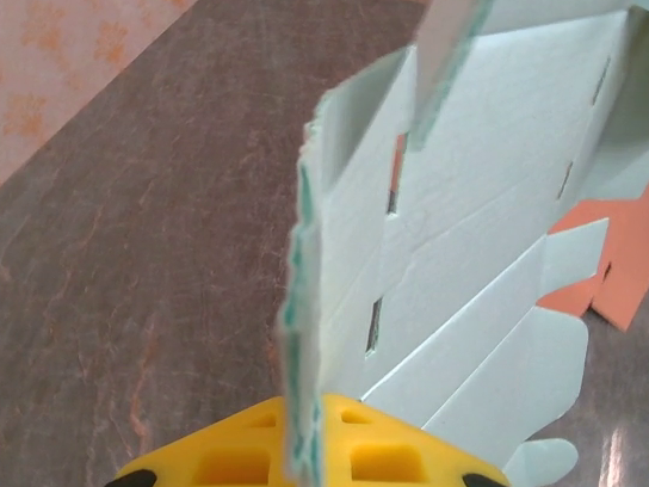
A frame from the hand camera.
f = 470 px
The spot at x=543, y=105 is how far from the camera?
Approximately 17.0 centimetres.
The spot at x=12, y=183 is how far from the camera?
Approximately 47.6 centimetres.
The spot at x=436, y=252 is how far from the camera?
Approximately 14.7 centimetres.
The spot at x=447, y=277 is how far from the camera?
Approximately 16.2 centimetres.
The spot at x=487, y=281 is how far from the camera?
Approximately 19.2 centimetres.
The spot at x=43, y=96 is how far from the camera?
Approximately 49.5 centimetres.
